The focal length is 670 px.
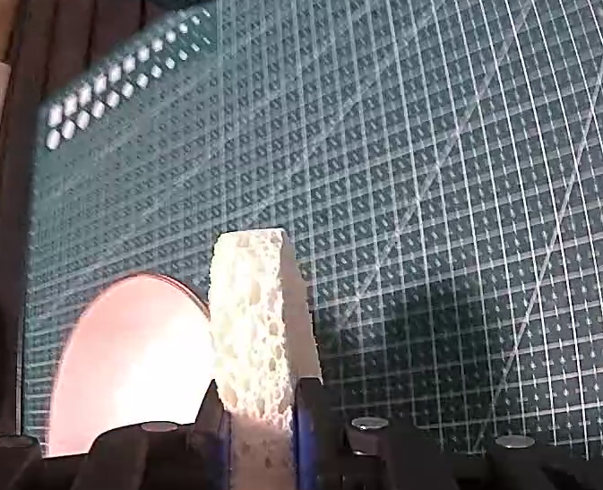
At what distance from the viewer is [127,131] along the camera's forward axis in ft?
1.20

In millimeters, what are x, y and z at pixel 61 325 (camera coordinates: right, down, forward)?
(-141, 48, 373)

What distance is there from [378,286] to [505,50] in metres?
0.10

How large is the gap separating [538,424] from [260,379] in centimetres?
11.0

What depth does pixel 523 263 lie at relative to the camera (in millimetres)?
202

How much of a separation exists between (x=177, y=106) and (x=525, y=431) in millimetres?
237

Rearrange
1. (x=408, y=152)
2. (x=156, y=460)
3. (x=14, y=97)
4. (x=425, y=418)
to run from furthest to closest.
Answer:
(x=14, y=97)
(x=408, y=152)
(x=425, y=418)
(x=156, y=460)

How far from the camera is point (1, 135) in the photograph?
495 mm

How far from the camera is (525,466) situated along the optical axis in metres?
0.08

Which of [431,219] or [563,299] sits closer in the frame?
[563,299]

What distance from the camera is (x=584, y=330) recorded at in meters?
0.18

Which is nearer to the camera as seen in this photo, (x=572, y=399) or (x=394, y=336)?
(x=572, y=399)

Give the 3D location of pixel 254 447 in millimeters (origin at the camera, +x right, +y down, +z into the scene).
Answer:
(-8, 36, 113)

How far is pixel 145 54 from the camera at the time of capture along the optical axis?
0.37m

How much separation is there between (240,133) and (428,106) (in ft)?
0.32

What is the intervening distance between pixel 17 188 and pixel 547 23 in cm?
38.2

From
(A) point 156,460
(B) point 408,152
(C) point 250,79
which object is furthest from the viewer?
(C) point 250,79

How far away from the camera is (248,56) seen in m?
0.31

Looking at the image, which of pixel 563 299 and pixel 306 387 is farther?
pixel 563 299

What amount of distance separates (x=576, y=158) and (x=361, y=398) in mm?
110

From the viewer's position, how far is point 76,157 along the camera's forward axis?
0.40 m

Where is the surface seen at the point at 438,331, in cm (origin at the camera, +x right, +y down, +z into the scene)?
(4.6, 2.9, 21.7)

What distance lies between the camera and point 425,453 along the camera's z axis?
8.7cm
